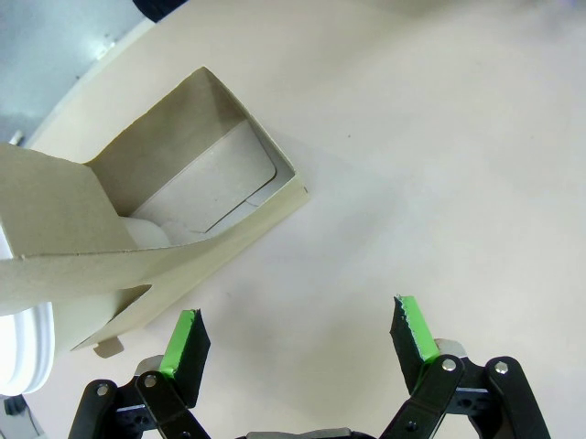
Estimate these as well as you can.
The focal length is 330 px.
Distance (point (205, 21), point (557, 219)) (mm) = 365
direct distance the carrier at (173, 196)–point (312, 284) (mm) = 134
the carrier at (173, 196) camera range (mm) = 263
point (205, 21) depth value (mm) = 273
point (385, 327) distance to camera (mm) = 232
depth to point (138, 186) (mm) = 238
point (338, 109) z distance from camera (mm) = 248
Euclidean point (338, 109)–point (138, 186) (mm) = 167
